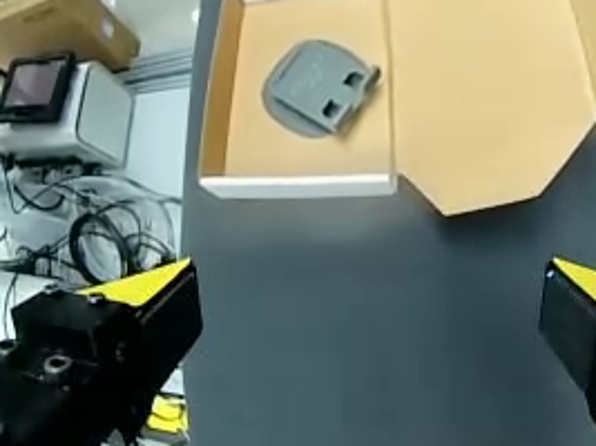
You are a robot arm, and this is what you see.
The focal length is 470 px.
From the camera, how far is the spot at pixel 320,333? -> Estimated at 33.9 cm.
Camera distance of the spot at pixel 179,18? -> Depth: 141.5 cm.
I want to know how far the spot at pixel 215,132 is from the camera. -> Looks like 37.6 cm.
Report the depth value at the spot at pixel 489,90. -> The depth is 26.6 cm.
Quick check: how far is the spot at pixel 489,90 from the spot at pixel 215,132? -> About 21.8 cm.
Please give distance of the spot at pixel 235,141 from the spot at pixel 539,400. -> Estimated: 30.9 cm.
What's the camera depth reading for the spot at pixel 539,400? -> It's about 28.3 cm away.
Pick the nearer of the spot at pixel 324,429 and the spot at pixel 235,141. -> The closer one is the spot at pixel 324,429.
